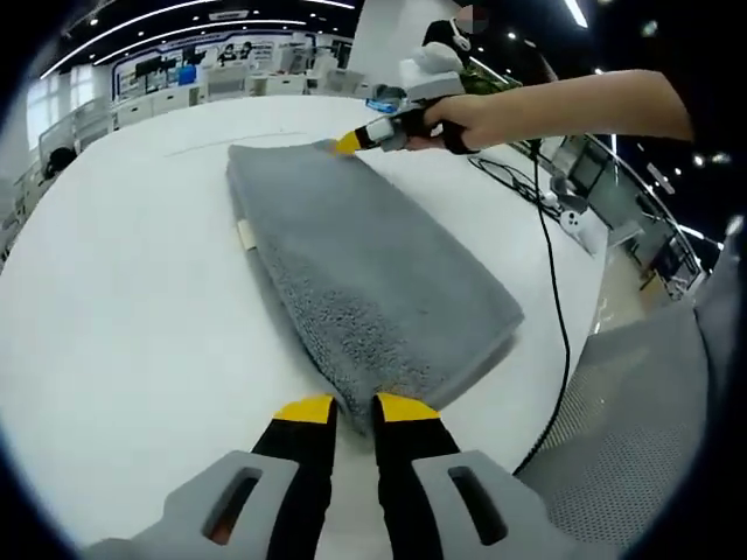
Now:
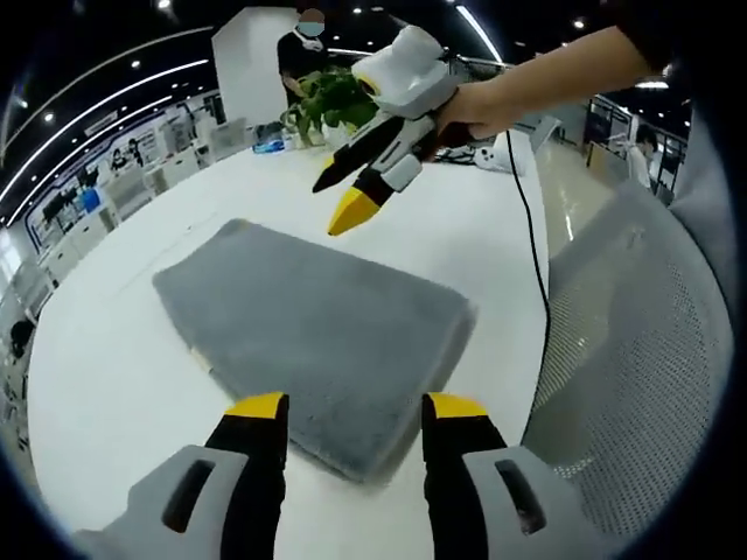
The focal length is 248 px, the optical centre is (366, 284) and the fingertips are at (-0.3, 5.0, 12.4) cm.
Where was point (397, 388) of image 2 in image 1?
[442, 358]
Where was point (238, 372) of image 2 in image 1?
[285, 260]
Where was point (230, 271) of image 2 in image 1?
[312, 178]
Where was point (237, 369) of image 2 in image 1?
[286, 257]
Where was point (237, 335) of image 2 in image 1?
[296, 231]
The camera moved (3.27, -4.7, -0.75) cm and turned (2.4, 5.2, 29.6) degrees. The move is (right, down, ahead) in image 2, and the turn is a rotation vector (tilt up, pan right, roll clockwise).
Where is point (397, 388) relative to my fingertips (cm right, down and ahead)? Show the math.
Match in image 1: (442, 358)
Lens distortion: too large to triangulate
Depth ≈ 17.2 cm
Right of the camera ≈ 2.3 cm
Down from the camera ≈ 7.7 cm
From the fingertips = (right, down, depth) - fingertips = (2.3, 7.7, 17.2) - (-0.3, 5.0, 12.4) = (2.6, 2.7, 4.8) cm
Would closing now pinch that exact spot? no
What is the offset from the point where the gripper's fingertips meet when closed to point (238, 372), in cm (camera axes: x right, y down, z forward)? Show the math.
Match in image 1: (285, 260)
Lens distortion: too large to triangulate
Depth ≈ 18.7 cm
Right of the camera ≈ -11.2 cm
Down from the camera ≈ 7.8 cm
From the fingertips = (right, down, depth) - fingertips = (-11.2, 7.8, 18.7) - (-0.3, 5.0, 12.4) = (-10.9, 2.8, 6.3) cm
Would closing now pinch that exact spot? no
